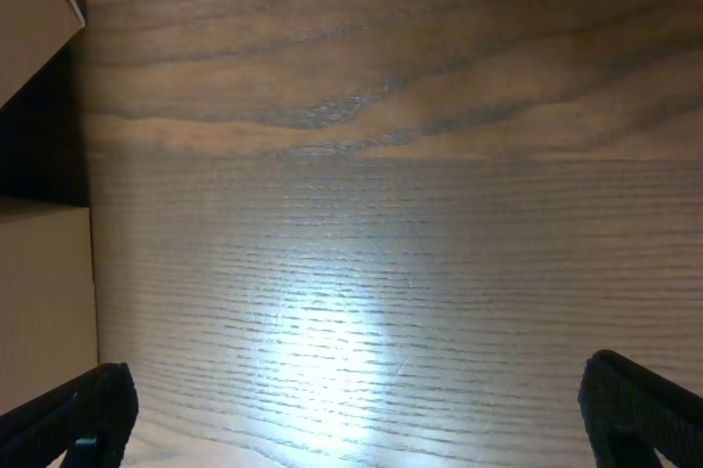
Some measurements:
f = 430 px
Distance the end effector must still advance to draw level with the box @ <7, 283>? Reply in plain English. Still 10.3 cm.
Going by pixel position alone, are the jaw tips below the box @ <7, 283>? Yes.
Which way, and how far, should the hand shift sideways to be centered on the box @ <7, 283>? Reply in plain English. From here, 16.0 cm to the left.
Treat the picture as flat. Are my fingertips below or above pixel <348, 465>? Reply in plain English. The fingertips appear above pixel <348, 465> in the picture.
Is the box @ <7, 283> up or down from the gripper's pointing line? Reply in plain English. Shift down.
